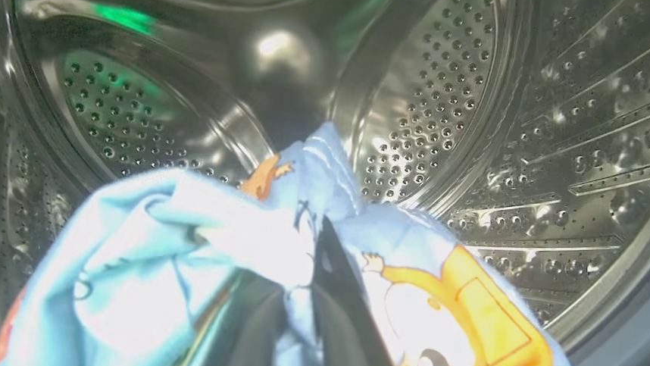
The steel perforated drum seen at (582, 119) and the spot at (185, 63) are 14.1 in apart.
The spot at (394, 73) and the spot at (96, 170) are 13.1 in apart.
The spot at (545, 178) and the spot at (468, 43) are 6.3 in apart.
The spot at (580, 157) and the spot at (158, 64) are 15.3 in apart.
From the viewpoint of this photo, the steel perforated drum seen at (582, 119) is 12.4 in away.
The spot at (185, 63) has a depth from the camera of 13.8 in.
From where the picture was taken, the spot at (158, 64) is about 13.8 in away.
